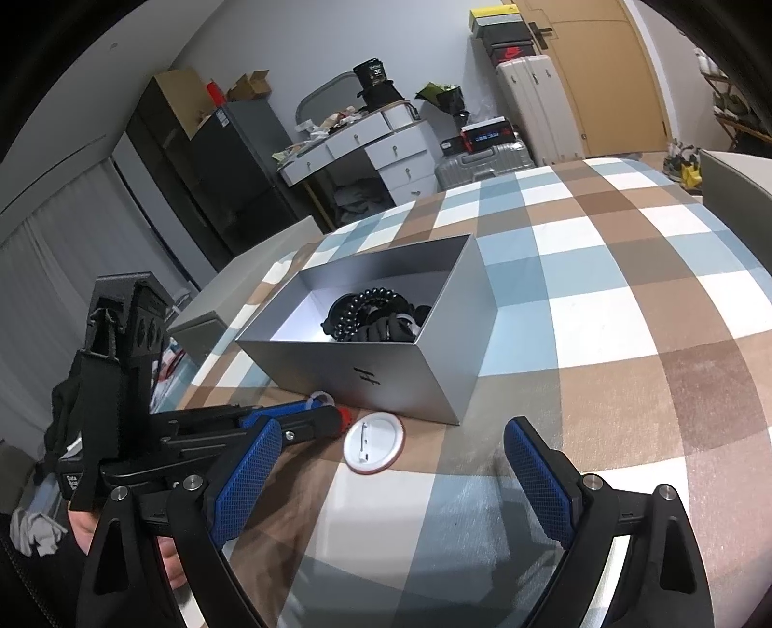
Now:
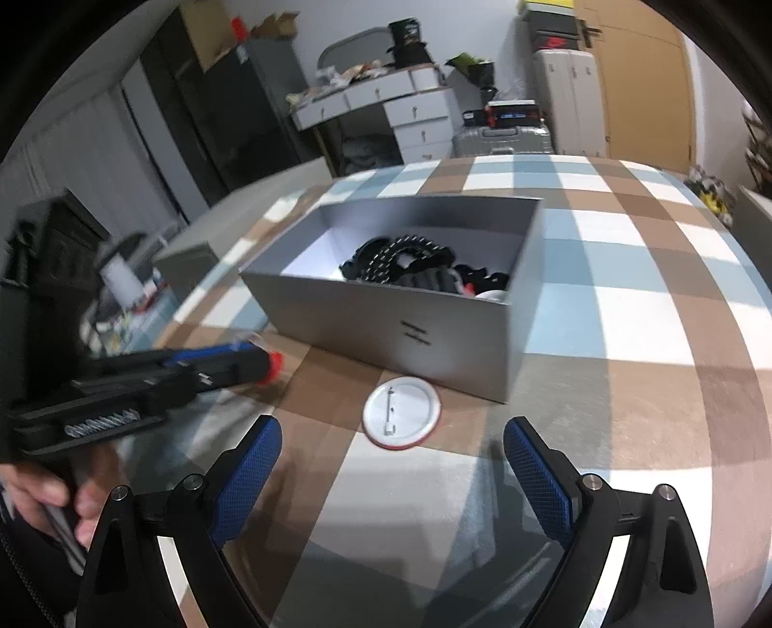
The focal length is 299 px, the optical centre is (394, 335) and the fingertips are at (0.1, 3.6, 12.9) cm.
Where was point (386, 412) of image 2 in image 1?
[360, 444]
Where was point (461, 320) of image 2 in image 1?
[394, 362]
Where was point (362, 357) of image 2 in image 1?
[344, 400]
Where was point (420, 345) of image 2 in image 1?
[374, 385]
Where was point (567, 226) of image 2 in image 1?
[527, 244]
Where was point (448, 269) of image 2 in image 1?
[397, 315]
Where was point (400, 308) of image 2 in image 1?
[351, 358]
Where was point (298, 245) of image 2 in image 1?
[285, 310]
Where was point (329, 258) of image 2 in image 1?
[314, 315]
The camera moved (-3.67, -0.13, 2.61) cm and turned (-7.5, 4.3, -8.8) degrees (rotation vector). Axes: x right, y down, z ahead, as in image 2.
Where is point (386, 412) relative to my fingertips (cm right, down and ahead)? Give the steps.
Same point in image 1: (360, 444)
Lens distortion: small
Without the rotation = (360, 444) rotated by (7.5, -4.3, 8.8) degrees = (326, 395)
Disparity in x = 326 - 386 = -60 px
Pixels from centre = 326 - 394 = -68 px
Depth = (focal length * move right - pixels from centre * move ahead) / disparity = (299 * (-3.67) - (-68) * 2.61) / (-60) = (-1097.33 - (-177.48)) / (-60) = -919.85 / (-60) = 15.3 cm
Right of the camera = (x - centre x) * depth / focal length = (386 - 394) * 15.3 / 299 = -0.4 cm
Down from the camera = (y - centre y) * depth / focal length = (412 - 335) * 15.3 / 299 = 3.9 cm
Offset = (right, down, depth) - fingertips = (-0.4, 3.9, 15.3) - (0.1, 3.6, 12.9) = (-0.5, 0.3, 2.4) cm
Is that point where the fingertips would close? no
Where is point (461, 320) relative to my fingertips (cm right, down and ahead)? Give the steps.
Same point in image 1: (394, 362)
Lens distortion: small
Without the rotation = (394, 362) rotated by (7.5, -4.3, 8.8) degrees = (370, 321)
Disparity in x = 370 - 461 = -91 px
Pixels from centre = 370 - 394 = -24 px
Depth = (focal length * move right - pixels from centre * move ahead) / disparity = (299 * (-3.67) - (-24) * 2.61) / (-91) = (-1097.33 - (-62.64)) / (-91) = -1034.69 / (-91) = 11.4 cm
Right of the camera = (x - centre x) * depth / focal length = (461 - 394) * 11.4 / 299 = 2.6 cm
Down from the camera = (y - centre y) * depth / focal length = (320 - 335) * 11.4 / 299 = -0.6 cm
Offset = (right, down, depth) - fingertips = (2.6, -0.6, 11.4) - (0.1, 3.6, 12.9) = (2.5, -4.2, -1.5) cm
Is that point where the fingertips would close? no
